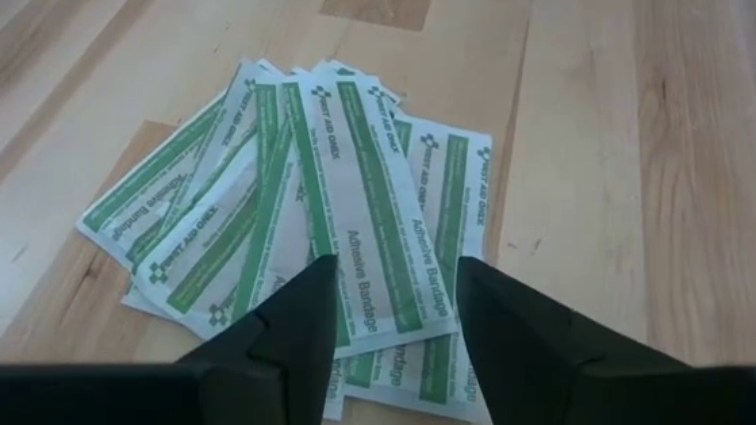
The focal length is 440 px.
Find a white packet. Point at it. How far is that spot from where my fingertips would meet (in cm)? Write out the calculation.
Where the fingertips would meet: at (399, 272), depth ≈ 10.9 cm
White packet: at (365, 225), depth ≈ 13.7 cm
Ahead = object depth - fingertip depth = 13.7 - 10.9 = 2.8 cm
Right of the fingertips ≈ -0.8 cm
Down from the fingertips ≈ -1.0 cm
Distance = √(ahead² + right² + down²) = √(2.8² + (-0.8)² + (-1.0)²) = 3.1 cm
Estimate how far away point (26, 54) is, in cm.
18.4
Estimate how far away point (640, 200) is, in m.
0.144
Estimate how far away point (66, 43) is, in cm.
18.7
